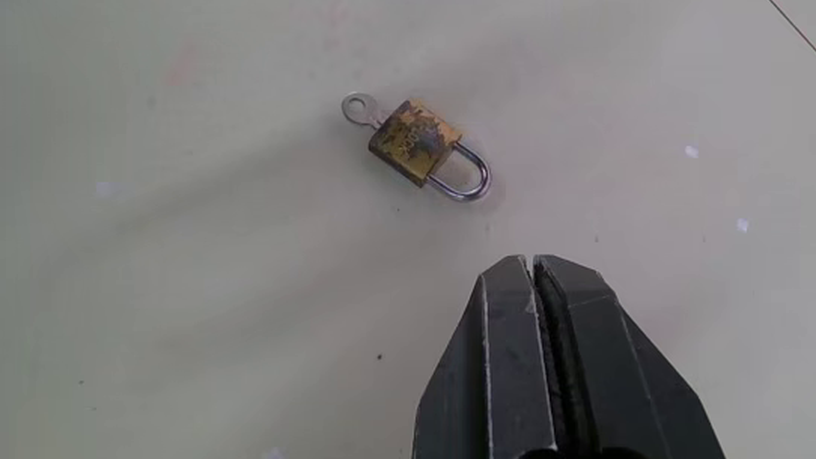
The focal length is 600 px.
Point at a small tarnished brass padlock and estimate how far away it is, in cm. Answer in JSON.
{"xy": [413, 140], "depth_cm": 19.4}
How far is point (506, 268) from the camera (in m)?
0.09
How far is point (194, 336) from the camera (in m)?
0.17
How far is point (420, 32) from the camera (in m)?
0.23
